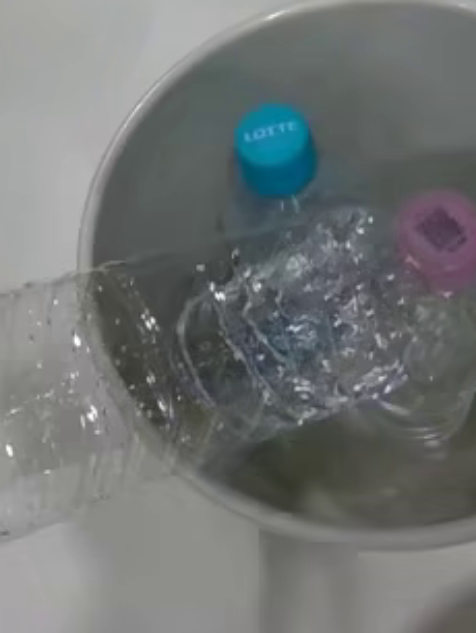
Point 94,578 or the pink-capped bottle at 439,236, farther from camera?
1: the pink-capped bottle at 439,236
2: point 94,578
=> 2: point 94,578
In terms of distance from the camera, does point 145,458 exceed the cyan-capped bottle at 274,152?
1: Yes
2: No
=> 2: No
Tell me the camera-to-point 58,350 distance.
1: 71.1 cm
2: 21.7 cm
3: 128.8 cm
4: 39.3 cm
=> 2: 21.7 cm
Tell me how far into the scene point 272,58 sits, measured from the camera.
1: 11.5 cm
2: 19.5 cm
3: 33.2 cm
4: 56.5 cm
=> 3: 33.2 cm
